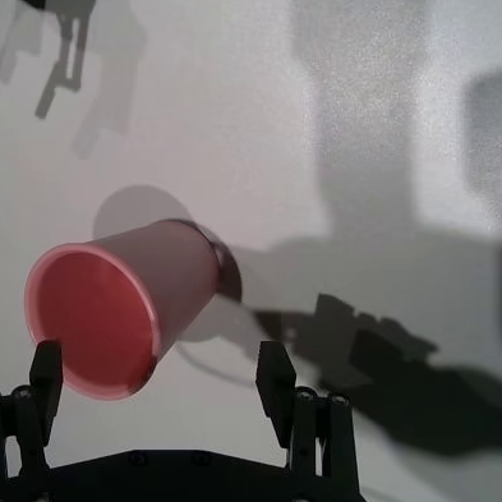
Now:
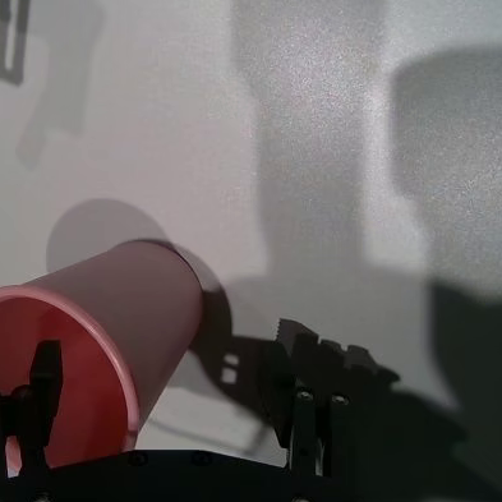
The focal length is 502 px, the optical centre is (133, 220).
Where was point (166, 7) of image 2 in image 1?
[198, 32]
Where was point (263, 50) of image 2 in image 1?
[274, 69]
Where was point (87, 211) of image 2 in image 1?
[128, 196]
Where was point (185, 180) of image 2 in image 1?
[209, 173]
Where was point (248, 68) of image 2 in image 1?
[261, 83]
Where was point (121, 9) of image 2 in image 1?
[162, 33]
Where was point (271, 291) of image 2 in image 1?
[275, 265]
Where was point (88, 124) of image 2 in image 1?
[132, 125]
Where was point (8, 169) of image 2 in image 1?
[65, 160]
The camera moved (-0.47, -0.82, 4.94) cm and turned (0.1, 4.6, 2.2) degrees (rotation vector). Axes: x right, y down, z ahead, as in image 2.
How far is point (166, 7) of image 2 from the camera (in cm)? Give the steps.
Same point in image 1: (198, 32)
Lens distortion: small
With the camera's turn undone = (198, 32) rotated by (-0.1, -4.6, -2.2) degrees = (150, 33)
Parallax in y = 33 − 7 = 26 px
Pixels from centre = 33 − 220 = -187 px
Depth = (focal length × move down − pixels from centre × move ahead) / parallax = (502 × (-0.82) − (-187) × 4.94) / 26 = (-411.64 − (-923.78)) / 26 = 512.14 / 26 = 19.7 cm
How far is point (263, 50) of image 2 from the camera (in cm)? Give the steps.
Same point in image 1: (274, 69)
Lens distortion: small
With the camera's turn undone = (274, 69) rotated by (-0.1, -4.6, -2.2) degrees = (226, 68)
Parallax in x = 226 − 263 = -37 px
Pixels from centre = 226 − 133 = 93 px
Depth = (focal length × move right − pixels from centre × move ahead) / parallax = (502 × (-0.47) − 93 × 4.94) / (-37) = (-235.94 − 459.42) / (-37) = -695.36 / (-37) = 18.8 cm
